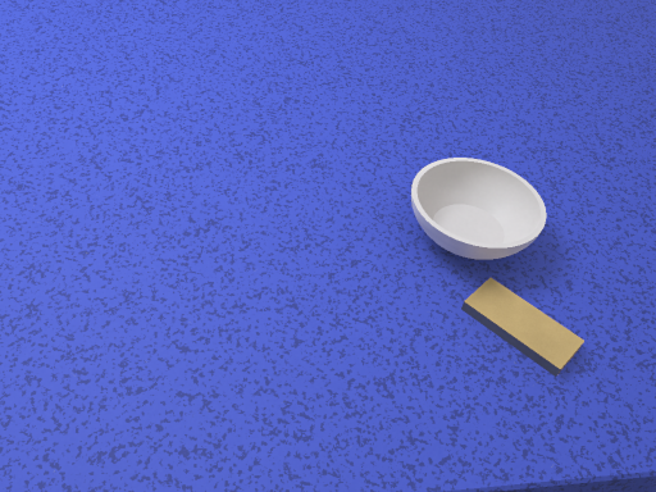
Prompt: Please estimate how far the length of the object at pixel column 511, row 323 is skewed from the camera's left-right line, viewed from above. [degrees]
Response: 43°

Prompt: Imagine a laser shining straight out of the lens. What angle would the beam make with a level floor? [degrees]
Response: 45°

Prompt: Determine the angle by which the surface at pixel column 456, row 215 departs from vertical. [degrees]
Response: 90°

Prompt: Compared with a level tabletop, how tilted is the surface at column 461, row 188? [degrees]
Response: 49°

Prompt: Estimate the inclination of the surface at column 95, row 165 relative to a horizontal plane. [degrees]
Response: 0°

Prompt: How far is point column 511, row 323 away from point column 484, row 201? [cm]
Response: 12 centimeters

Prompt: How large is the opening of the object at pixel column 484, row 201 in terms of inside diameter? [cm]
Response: 9 centimeters

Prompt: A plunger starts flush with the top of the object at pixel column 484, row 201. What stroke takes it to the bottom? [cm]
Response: 3 centimeters

